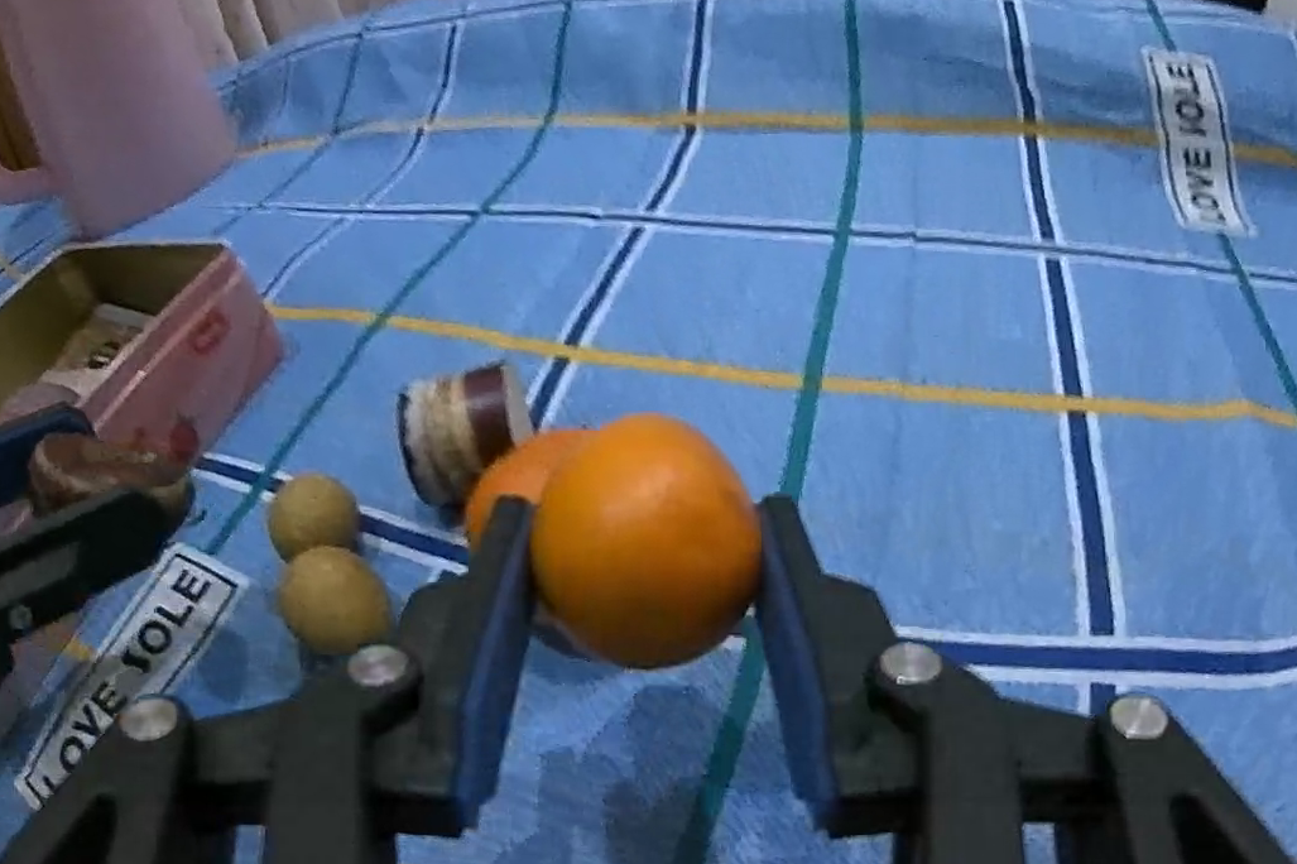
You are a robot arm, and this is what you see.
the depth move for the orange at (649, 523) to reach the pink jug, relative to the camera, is farther
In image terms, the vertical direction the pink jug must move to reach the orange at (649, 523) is down.
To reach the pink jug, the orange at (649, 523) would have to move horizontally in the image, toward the left.
